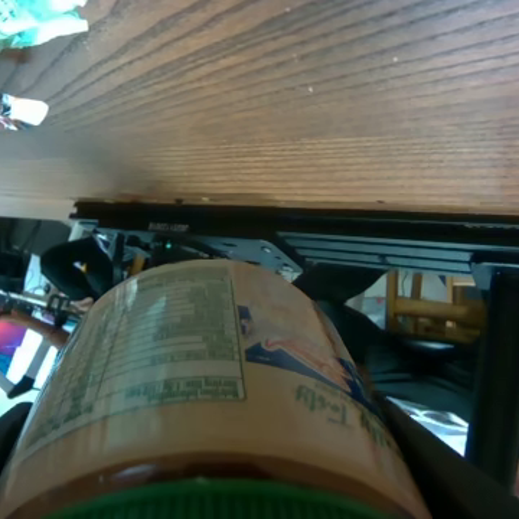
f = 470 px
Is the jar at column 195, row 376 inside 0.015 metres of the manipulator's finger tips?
No
